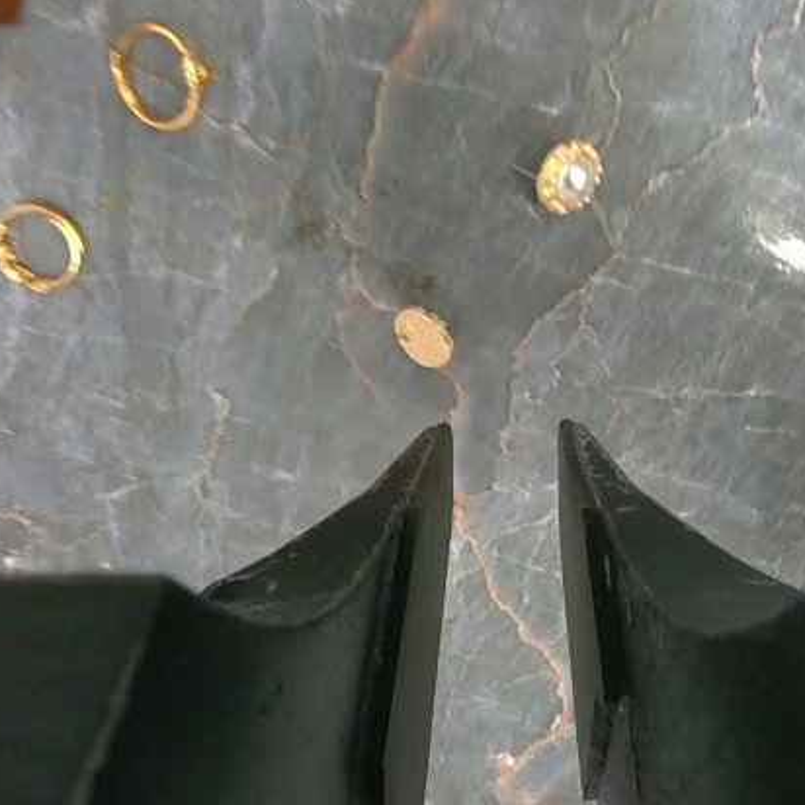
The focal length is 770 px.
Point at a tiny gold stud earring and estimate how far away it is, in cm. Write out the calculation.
Pixel: (571, 170)
Endpoints: (552, 212), (586, 144)
Size in the image = √((586 − 552)² + (212 − 144)²) = 76 px
Physical size ≈ 1.5 cm
Distance = focal length × physical size / size in the image = 770 × 1.5 / 76 = 15.2 cm
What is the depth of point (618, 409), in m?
0.182
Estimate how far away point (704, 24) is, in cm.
14.4
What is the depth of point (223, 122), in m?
0.163
